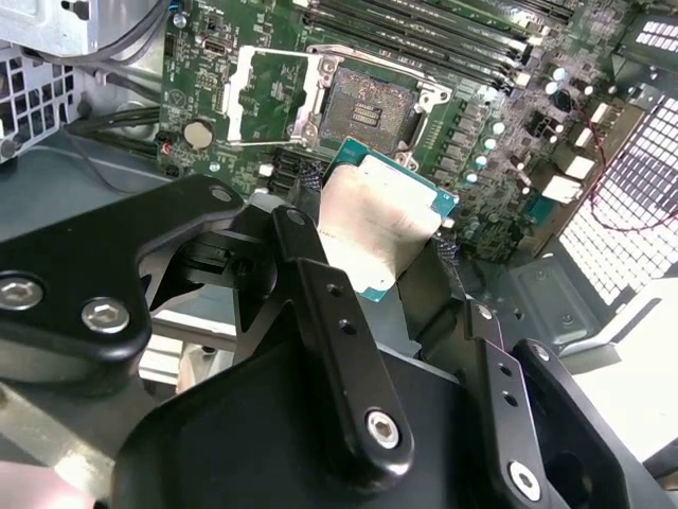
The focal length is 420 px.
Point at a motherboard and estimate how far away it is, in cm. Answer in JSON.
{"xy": [469, 90], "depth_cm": 28.8}
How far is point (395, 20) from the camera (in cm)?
26.3
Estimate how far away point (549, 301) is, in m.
0.280
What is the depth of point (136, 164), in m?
0.328
